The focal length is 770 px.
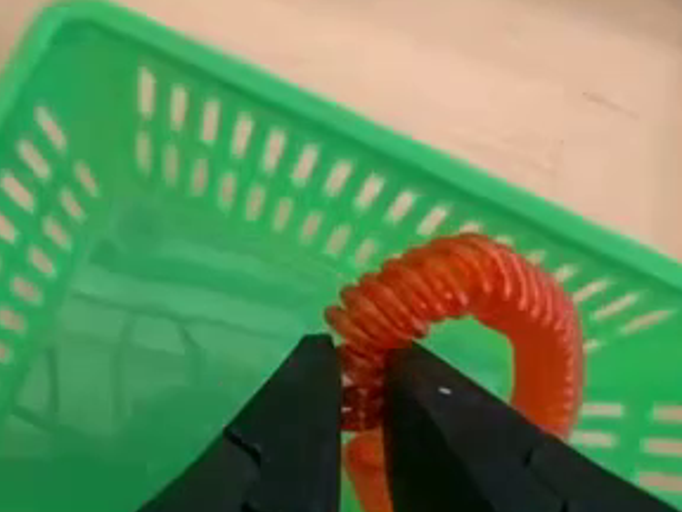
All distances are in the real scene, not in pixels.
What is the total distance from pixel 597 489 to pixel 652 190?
170 mm

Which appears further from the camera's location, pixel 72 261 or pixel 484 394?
pixel 72 261

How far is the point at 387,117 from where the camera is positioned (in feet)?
0.686

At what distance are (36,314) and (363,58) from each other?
0.109m

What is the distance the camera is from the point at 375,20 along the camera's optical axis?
21.5 centimetres

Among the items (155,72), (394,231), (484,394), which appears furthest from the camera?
(394,231)

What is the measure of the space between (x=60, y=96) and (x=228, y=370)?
7.4 cm

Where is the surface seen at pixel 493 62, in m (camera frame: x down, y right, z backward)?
(-0.055, 0.043, -0.219)

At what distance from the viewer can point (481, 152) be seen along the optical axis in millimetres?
212

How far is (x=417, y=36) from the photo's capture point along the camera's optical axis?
0.711ft

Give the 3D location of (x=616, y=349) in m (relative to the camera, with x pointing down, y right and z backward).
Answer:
(0.021, 0.061, -0.176)

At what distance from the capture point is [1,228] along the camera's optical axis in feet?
0.469

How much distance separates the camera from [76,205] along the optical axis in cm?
17.2

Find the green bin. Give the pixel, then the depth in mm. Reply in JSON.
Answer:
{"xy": [17, 340], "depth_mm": 169}

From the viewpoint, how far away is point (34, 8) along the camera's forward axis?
196 millimetres

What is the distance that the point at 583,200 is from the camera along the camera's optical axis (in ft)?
0.705

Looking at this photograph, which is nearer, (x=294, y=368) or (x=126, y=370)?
(x=294, y=368)

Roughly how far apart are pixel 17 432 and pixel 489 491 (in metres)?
0.134
